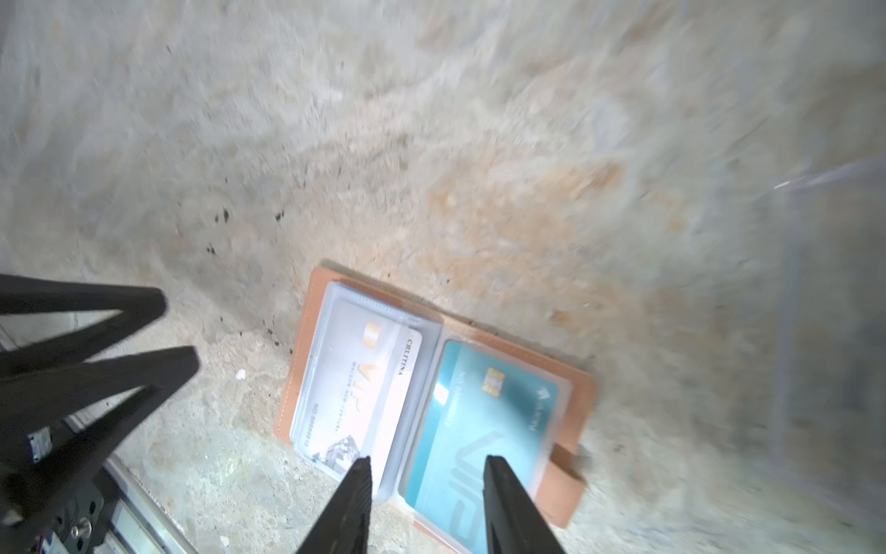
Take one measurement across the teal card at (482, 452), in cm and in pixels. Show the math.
Real size ~ 5.7 cm
Opposite edges: (420, 434), (534, 468)
Size in the image = sqrt((534 - 420)**2 + (468 - 434)**2) = 119 px
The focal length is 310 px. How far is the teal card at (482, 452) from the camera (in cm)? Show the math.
Depth = focal length * real size / size in the image = 310 * 5.7 / 119 = 14.8 cm
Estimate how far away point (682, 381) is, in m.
0.138
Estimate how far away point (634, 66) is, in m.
0.147
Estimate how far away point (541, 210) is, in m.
0.159
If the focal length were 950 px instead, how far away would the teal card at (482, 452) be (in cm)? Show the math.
Depth = focal length * real size / size in the image = 950 * 5.7 / 119 = 45.5 cm
